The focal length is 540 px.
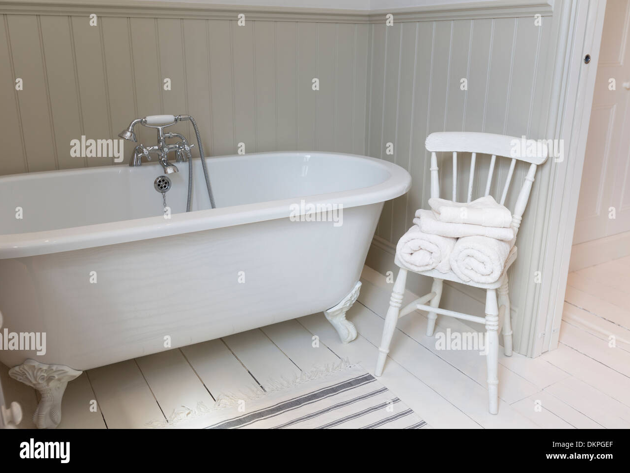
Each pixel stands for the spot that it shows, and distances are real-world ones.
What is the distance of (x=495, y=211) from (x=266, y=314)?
865 millimetres

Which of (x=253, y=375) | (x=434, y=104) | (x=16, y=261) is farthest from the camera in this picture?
(x=434, y=104)

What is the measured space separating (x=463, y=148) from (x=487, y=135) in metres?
0.10

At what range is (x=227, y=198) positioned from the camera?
2477 millimetres

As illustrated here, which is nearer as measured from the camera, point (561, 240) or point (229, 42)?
point (561, 240)

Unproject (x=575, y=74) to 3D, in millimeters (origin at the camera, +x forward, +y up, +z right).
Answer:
(1810, 538, 868)

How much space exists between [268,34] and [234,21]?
17 centimetres

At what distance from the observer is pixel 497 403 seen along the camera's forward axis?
1.78 meters

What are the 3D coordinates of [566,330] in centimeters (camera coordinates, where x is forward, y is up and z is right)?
(232, -40, 108)

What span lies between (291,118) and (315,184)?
1.34 ft

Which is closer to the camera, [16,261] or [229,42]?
[16,261]

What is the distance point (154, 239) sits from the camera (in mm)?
1595

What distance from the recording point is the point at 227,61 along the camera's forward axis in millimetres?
2474

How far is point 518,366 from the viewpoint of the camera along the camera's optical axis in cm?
206

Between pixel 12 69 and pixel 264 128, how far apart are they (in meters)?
1.08

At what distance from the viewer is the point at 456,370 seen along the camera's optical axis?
203 cm

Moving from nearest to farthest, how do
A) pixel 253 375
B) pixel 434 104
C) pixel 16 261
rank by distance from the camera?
pixel 16 261 → pixel 253 375 → pixel 434 104

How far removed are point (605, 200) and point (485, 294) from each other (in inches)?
45.0

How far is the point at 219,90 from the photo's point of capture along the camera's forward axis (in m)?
2.49

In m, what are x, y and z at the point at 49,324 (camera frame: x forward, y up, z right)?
(1.57, -0.25, -0.77)

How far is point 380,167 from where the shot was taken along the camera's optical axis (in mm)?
2244

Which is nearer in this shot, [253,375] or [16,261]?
[16,261]

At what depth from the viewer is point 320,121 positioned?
2.80m
